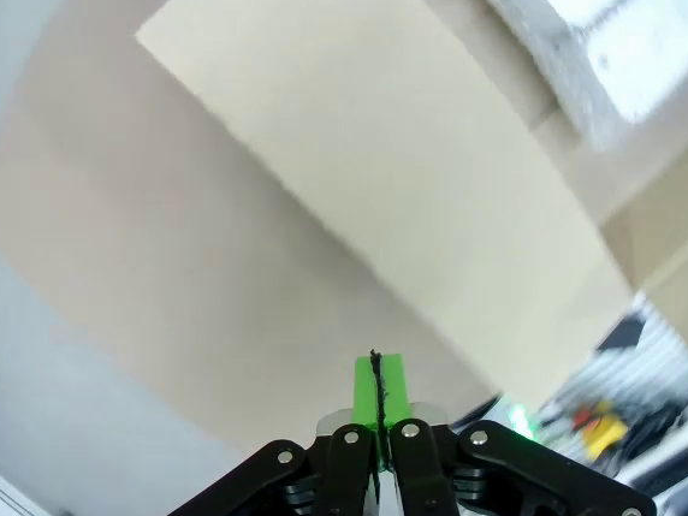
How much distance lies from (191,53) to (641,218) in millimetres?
369

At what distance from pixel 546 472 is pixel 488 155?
6.86 inches

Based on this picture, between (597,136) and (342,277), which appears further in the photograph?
(342,277)

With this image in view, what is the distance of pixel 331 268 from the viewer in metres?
0.388

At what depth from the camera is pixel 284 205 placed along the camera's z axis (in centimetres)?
36.4

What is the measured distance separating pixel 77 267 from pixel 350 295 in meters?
0.290

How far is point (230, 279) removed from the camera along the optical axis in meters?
0.398

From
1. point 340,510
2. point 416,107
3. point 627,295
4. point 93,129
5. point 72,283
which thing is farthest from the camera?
point 72,283

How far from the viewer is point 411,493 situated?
0.082 metres

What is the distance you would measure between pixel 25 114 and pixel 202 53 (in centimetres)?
29.0

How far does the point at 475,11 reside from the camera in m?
0.285

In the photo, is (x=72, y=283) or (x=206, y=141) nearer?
(x=206, y=141)

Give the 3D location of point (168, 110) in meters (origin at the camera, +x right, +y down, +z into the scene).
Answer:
(-0.146, -0.123, 0.329)

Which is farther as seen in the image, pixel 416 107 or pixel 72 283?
pixel 72 283

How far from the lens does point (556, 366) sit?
0.269 meters

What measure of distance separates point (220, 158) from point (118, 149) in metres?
0.100

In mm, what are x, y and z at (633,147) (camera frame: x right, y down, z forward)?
(258, -97, 321)

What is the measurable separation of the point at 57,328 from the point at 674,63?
1.893m

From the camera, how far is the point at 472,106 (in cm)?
21.2

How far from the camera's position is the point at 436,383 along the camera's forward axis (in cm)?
44.4

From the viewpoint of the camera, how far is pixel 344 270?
15.30 inches

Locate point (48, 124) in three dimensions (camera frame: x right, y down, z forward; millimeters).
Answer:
(-281, -127, 335)

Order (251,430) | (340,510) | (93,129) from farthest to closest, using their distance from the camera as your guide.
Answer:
(251,430) > (93,129) > (340,510)
